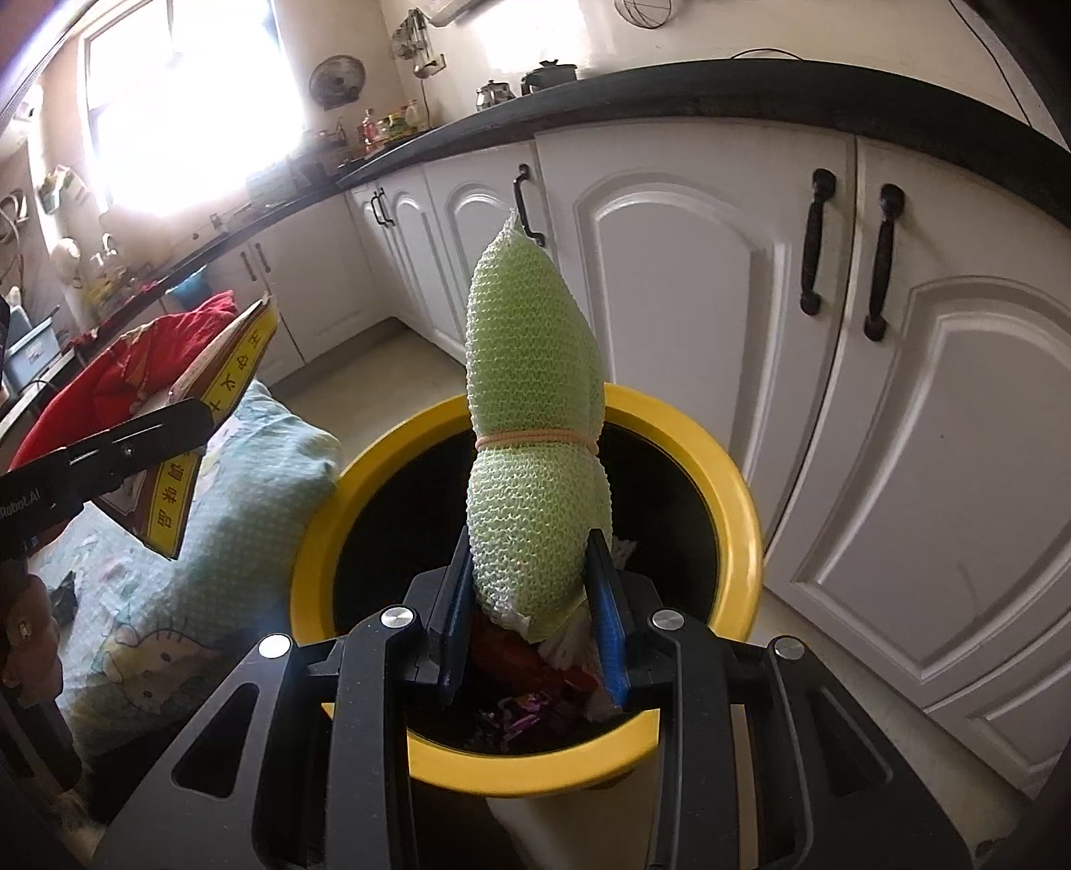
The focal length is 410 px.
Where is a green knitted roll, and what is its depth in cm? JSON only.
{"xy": [537, 496], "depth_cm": 10.4}
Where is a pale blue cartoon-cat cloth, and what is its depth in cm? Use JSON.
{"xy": [284, 466], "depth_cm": 23.3}
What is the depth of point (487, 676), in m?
0.327
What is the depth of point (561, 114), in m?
0.350
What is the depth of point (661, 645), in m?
0.073
